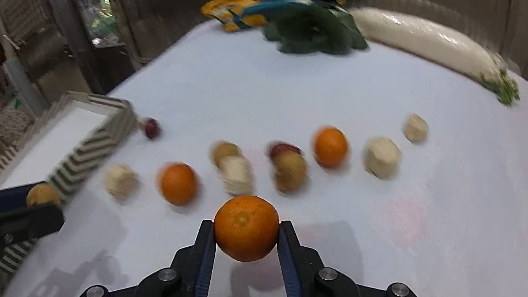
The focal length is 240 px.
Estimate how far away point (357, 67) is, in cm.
29.2
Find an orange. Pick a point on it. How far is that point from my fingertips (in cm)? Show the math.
Where the fingertips would meet: pixel (243, 234), depth ≈ 12.9 cm
Orange: pixel (247, 222), depth ≈ 10.8 cm
Ahead = object depth − fingertip depth = 10.8 − 12.9 = -2.1 cm
Right of the fingertips ≈ 0.2 cm
Down from the fingertips ≈ -1.2 cm
Distance = √(ahead² + right² + down²) = √((-2.1)² + 0.2² + (-1.2)²) = 2.4 cm
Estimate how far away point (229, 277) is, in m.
0.147
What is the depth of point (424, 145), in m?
0.187
